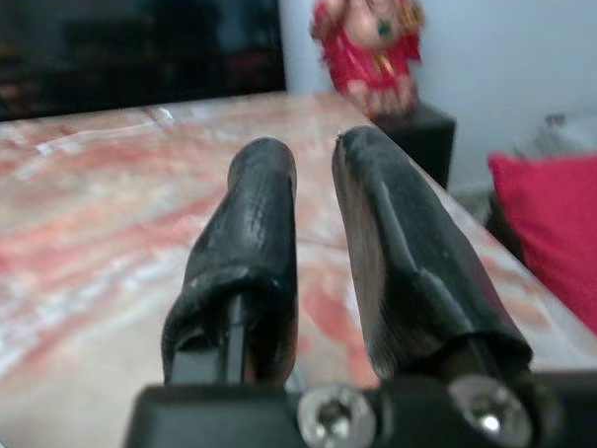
Q1. How far are the spot at pixel [121, 394] and the spot at pixel [388, 193] from each other?
1. 8.5 inches
2. 12.5 inches
3. 18.4 inches
A1. 1

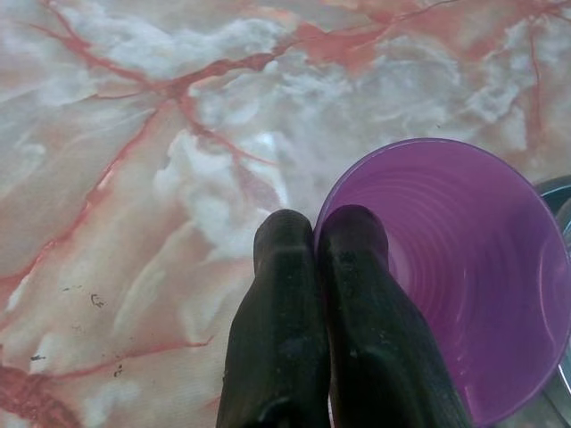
Q2. How far are the spot at pixel [206, 143] and the spot at pixel [214, 88] from each other?
1. 1.7 inches
2. 12.4 inches
3. 3.4 inches
4. 6.5 inches
A2. 1

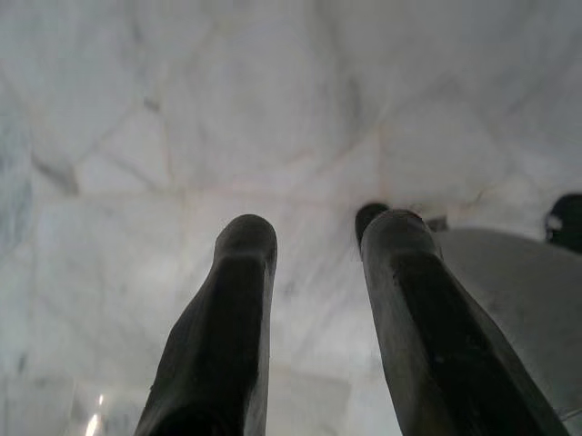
Q3. How far are the spot at pixel [204, 187] and the spot at pixel [203, 74] from each other?
1. 35.8 inches
2. 21.4 inches
3. 7.7 inches
4. 12.8 inches
A3. 3

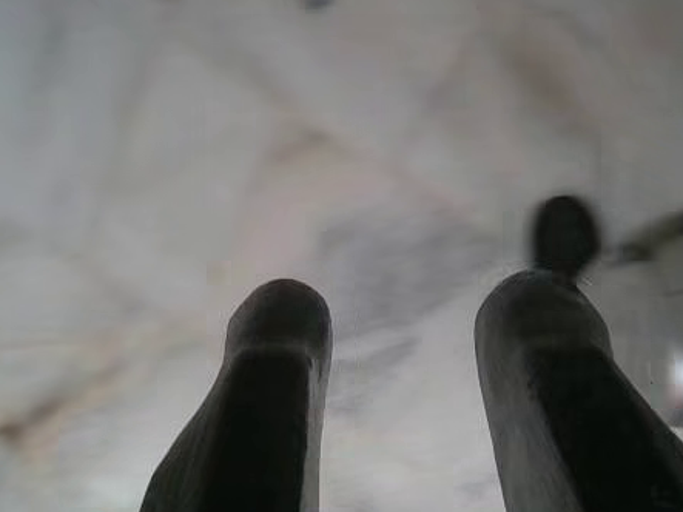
Q4. How far are the spot at pixel [557, 128] and the spot at pixel [537, 105] from each other?
1. 1.2 inches
2. 1.7 inches
3. 2.5 inches
4. 3.7 inches
A4. 1

